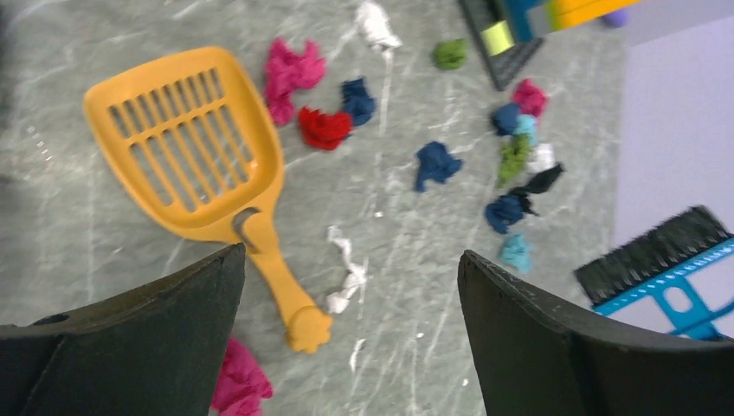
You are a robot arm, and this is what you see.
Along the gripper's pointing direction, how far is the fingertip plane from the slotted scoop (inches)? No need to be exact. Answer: 5
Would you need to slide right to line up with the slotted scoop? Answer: no
